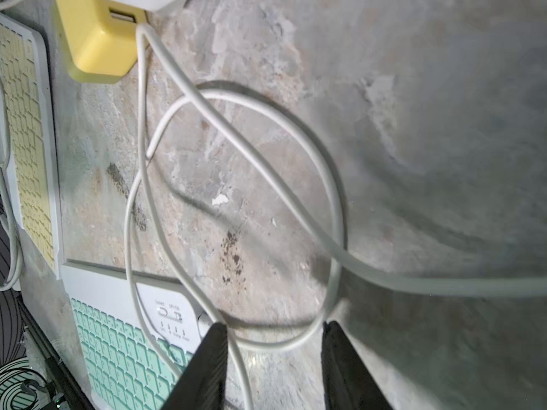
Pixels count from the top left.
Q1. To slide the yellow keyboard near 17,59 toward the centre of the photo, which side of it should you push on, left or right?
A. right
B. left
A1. B. left

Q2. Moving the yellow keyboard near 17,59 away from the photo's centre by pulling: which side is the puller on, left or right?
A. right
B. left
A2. B. left

